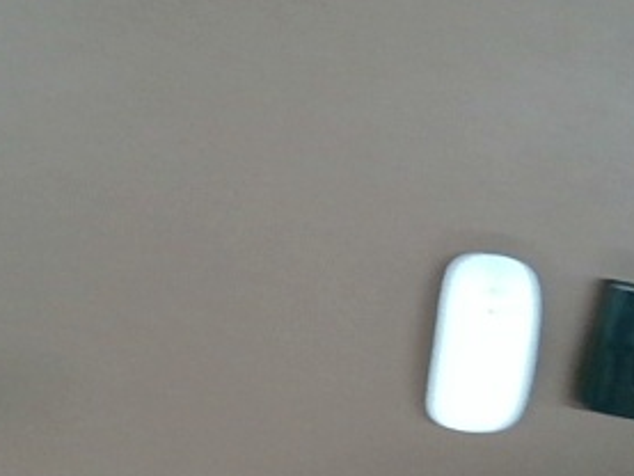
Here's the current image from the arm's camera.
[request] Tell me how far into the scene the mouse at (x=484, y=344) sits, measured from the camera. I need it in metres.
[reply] 0.540
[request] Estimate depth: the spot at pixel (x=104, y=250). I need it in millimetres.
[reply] 541
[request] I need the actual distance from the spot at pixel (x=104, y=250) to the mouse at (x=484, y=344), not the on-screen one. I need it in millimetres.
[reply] 239
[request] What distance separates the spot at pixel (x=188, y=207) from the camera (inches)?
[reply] 21.3
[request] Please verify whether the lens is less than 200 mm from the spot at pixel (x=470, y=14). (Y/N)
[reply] N
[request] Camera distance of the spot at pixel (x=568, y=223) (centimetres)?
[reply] 55.9
